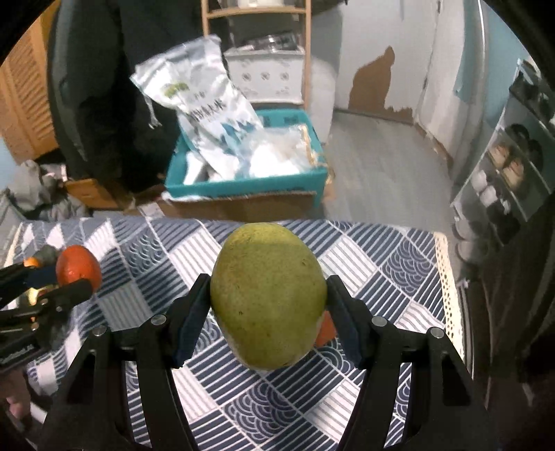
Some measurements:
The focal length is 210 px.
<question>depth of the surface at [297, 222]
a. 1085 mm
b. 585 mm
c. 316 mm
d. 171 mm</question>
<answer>c</answer>
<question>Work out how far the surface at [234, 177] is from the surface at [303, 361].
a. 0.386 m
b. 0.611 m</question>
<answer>a</answer>
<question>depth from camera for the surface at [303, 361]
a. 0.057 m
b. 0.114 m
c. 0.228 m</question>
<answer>c</answer>
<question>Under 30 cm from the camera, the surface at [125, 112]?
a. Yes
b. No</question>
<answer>b</answer>
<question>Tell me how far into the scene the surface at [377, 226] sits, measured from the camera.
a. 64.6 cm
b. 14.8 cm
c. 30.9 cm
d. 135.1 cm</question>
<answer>c</answer>
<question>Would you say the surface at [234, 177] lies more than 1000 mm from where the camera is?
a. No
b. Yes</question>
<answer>a</answer>
